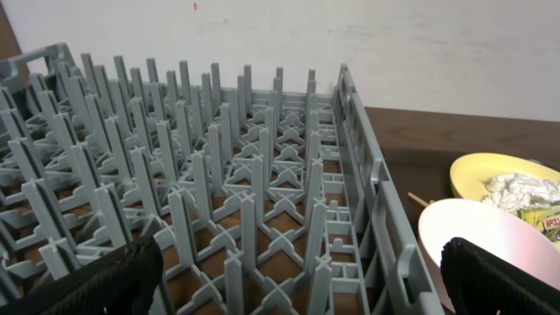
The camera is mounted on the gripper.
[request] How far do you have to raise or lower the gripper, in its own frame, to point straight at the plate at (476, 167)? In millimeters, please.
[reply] Down by 136 mm.
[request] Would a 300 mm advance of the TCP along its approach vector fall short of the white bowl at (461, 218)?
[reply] No.
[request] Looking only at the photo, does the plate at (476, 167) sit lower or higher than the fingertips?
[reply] Higher.
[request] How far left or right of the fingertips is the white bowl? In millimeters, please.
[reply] Right by 163 mm.
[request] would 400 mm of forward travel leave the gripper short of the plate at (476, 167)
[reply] No.
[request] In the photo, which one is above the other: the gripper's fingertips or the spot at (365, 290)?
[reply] The gripper's fingertips.
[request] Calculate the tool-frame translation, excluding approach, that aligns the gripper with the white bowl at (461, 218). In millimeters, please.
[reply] Right by 163 mm and down by 121 mm.
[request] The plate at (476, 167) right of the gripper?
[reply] Yes.
